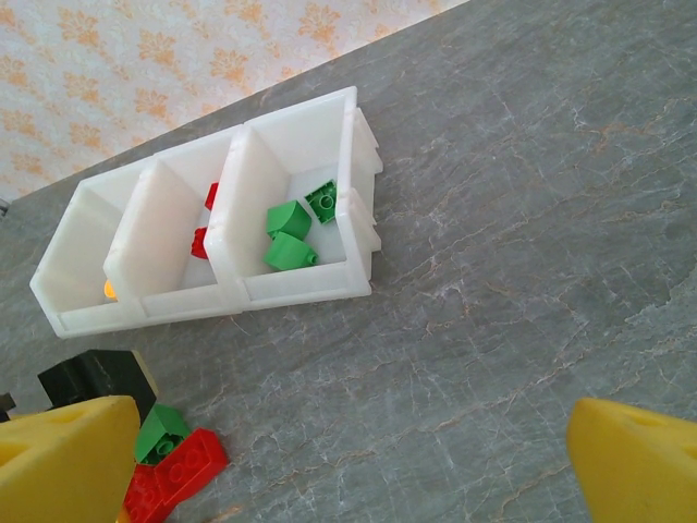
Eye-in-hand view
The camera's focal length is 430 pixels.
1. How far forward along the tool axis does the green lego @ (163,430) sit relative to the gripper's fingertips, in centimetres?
17.2 cm
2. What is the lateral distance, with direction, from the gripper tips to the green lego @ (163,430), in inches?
left: 5.9 in
